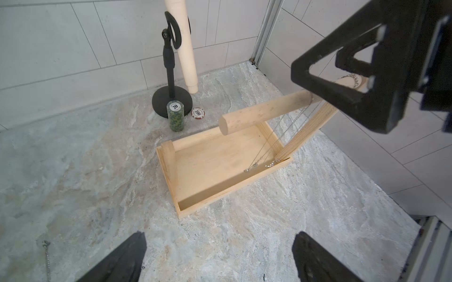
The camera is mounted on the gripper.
1. How far must I push the gripper forward so the fingertips line up with the microphone at x=186, y=53? No need to be exact.
Roughly 294 mm.
2. How far must I push the gripper forward so the fingertips line up with the red chip at x=197, y=112? No need to be exact.
Roughly 381 mm.
3. Quick one: is the microphone at x=186, y=53 leftward of the tool tip?
Yes.
4. up/down in my cam frame to face the microphone at x=186, y=53
Up.
5. How far left or right of the fingertips is the red chip at x=197, y=112? No need to be exact.
62 mm left.
